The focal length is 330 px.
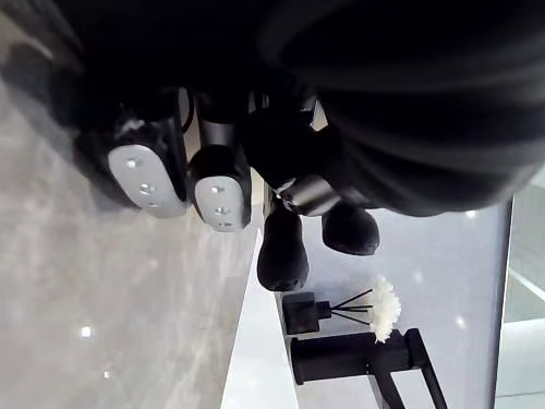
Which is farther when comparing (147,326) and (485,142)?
(147,326)

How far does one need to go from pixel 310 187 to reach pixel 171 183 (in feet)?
0.126

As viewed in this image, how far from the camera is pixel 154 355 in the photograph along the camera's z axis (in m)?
0.109

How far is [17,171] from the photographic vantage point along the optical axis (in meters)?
0.060

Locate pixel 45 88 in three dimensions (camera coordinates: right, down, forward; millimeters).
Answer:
(-45, -23, 68)

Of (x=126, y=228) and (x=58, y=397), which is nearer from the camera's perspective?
(x=58, y=397)

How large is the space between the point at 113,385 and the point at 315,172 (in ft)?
0.259

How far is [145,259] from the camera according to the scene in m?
0.107

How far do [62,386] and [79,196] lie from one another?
0.042 m

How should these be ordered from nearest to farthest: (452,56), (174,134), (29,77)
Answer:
1. (452,56)
2. (29,77)
3. (174,134)

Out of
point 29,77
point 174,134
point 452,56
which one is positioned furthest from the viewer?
point 174,134

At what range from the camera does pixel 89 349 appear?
0.079 m

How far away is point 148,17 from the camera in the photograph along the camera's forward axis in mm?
66

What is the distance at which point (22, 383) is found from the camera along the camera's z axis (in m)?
0.060

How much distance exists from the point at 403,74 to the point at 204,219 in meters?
0.078

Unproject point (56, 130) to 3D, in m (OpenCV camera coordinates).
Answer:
(-0.045, -0.015, 0.070)

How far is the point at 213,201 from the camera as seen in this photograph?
0.326 ft

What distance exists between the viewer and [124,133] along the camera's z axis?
0.265 ft

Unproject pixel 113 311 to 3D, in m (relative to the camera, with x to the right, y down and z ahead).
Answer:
(-0.044, 0.030, 0.089)

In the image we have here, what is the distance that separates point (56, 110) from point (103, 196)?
0.075ft

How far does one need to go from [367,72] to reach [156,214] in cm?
7.7

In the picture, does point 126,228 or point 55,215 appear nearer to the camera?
point 55,215

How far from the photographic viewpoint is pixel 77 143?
78 mm
